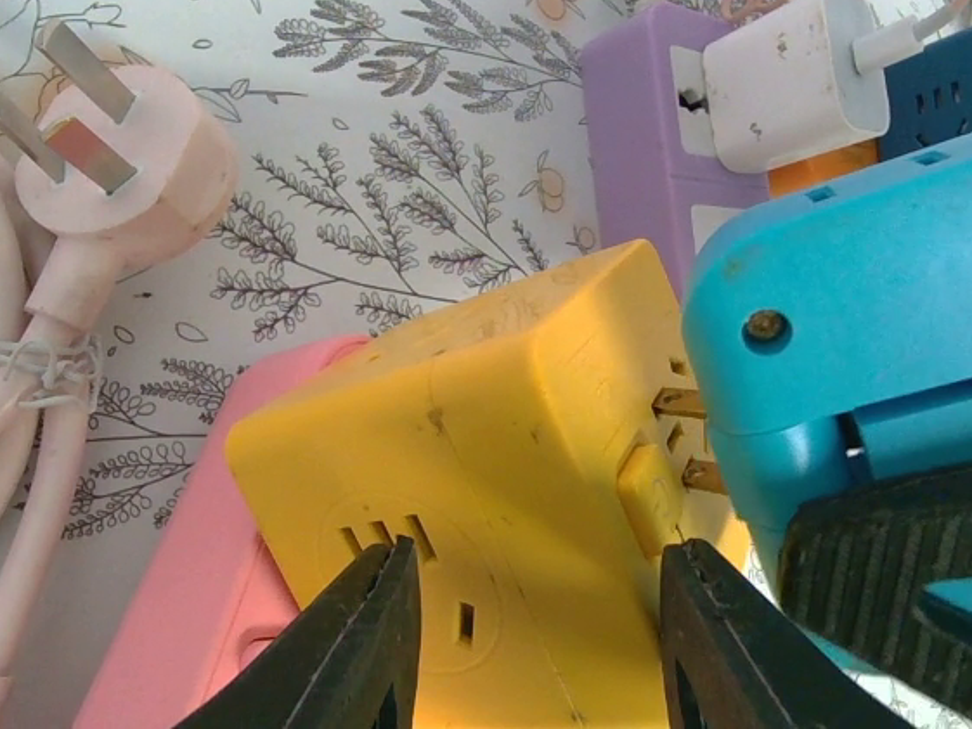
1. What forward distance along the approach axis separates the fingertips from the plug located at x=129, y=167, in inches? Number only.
2.2
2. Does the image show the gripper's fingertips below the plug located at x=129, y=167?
yes
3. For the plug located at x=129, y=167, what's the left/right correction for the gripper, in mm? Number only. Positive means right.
-72
